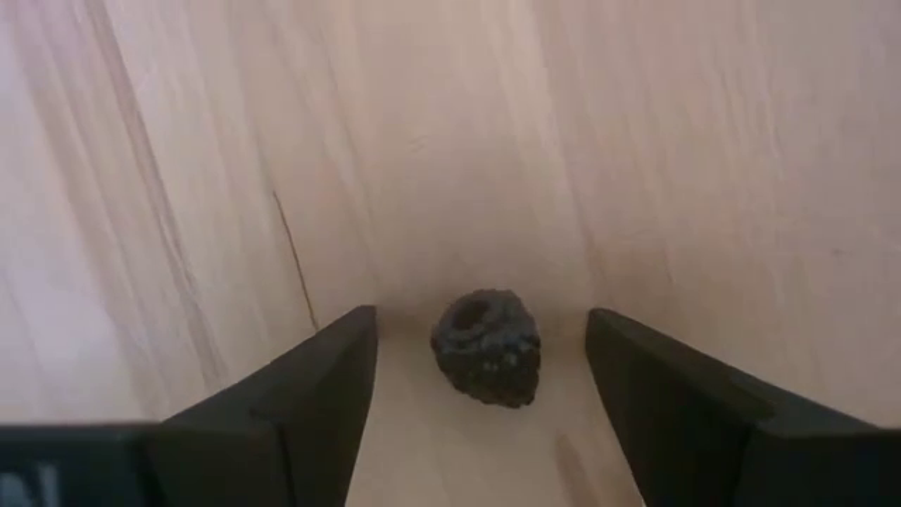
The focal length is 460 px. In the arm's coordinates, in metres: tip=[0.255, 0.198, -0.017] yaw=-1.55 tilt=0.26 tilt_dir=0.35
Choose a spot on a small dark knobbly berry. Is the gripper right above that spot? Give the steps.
Small dark knobbly berry: pixel (484, 347)
Spot straight below the gripper: (493, 327)
Offset right in the image: about -0.002 m
Offset up in the image: about 0.002 m
Image right, in the arm's axes = (cos(yaw), sin(yaw)) = (cos(-1.55), sin(-1.55)) = (0.021, -1.000)
Image up, in the arm's axes = (-sin(yaw), cos(yaw)) = (1.000, 0.021)
Move = offset right * image right + offset up * image up = -0.002 * (0.021, -1.000) + 0.002 * (1.000, 0.021) = (0.002, 0.002) m
Target = tip + move = (0.255, 0.198) + (0.002, 0.002) = (0.257, 0.200) m
Length of the move = sqrt(0.002^2 + 0.002^2) = 0.003 m
Lined up (within 0.02 m)? 0.003 < 0.02, so yes
